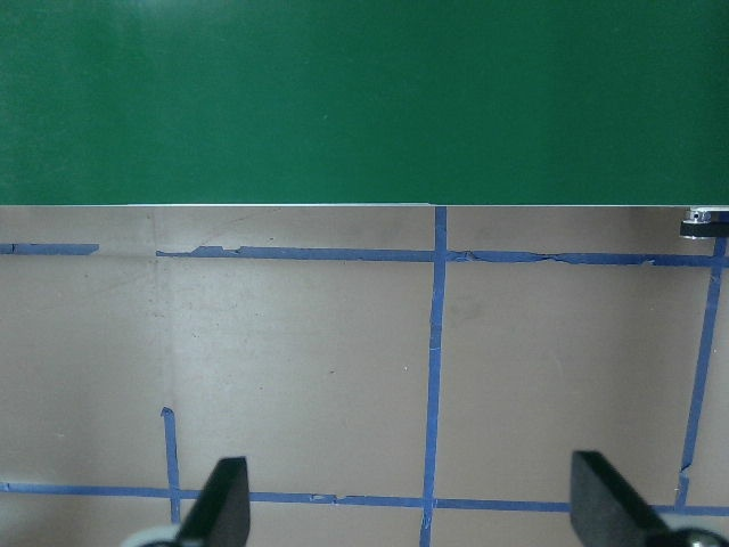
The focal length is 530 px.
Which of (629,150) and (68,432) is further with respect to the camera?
(68,432)

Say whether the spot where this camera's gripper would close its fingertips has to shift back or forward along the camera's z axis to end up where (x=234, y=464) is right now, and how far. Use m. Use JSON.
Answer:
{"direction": "back", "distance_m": 0.022}

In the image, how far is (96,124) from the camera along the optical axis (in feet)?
1.227

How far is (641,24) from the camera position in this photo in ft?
1.149

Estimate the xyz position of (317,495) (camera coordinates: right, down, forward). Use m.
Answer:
(-0.048, 0.213, 0.509)

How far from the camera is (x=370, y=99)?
1.198 ft

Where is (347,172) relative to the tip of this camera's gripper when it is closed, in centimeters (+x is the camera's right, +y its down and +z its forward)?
(-2.5, -12.9, 21.4)

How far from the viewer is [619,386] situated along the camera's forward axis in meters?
0.476

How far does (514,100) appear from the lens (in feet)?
1.187

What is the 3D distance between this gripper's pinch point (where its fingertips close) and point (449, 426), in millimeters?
346

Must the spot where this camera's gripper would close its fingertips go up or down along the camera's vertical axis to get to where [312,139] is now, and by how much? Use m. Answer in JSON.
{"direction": "up", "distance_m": 0.151}

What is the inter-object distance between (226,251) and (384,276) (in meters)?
0.140

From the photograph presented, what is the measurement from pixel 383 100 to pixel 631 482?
414 mm

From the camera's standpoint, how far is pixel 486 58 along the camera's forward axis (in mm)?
358

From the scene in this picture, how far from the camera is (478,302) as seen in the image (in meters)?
0.465

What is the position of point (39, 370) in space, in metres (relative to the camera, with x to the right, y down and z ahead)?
(-0.306, 0.091, 0.492)

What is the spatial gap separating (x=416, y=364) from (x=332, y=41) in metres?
0.276

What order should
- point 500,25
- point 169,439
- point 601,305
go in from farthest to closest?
point 169,439 → point 601,305 → point 500,25

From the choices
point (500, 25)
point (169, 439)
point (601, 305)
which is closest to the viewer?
point (500, 25)

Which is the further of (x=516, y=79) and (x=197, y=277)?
(x=197, y=277)

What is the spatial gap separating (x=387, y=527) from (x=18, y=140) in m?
0.455

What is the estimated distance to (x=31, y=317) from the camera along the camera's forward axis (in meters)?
0.482

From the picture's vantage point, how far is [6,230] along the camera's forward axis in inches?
18.37

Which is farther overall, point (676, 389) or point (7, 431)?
point (7, 431)

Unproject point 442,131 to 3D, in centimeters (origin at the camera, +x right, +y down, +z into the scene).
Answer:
(5.2, -9.8, 36.7)

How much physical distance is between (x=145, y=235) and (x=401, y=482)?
326 millimetres

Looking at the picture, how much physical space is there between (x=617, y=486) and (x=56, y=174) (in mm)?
402
